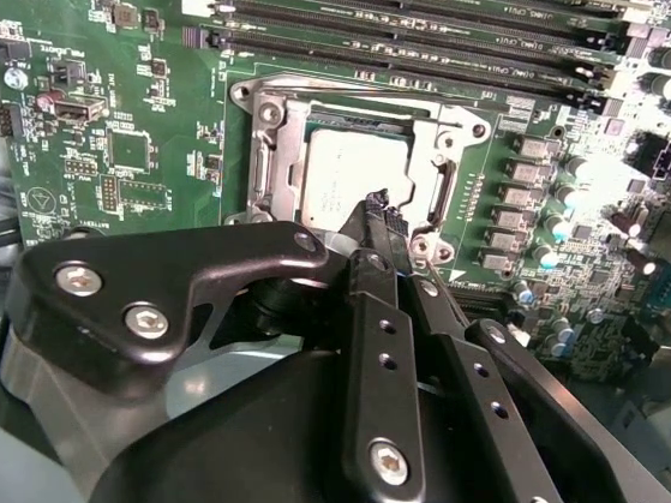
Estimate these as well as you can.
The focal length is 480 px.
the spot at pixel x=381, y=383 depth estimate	7.8 cm
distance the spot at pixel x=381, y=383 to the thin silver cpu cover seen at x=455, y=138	13.2 cm
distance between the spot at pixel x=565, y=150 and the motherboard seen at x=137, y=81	17.3 cm
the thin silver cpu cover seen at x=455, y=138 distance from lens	18.5 cm
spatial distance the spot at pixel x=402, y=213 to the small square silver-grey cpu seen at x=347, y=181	2.7 cm
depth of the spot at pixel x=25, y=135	19.4 cm
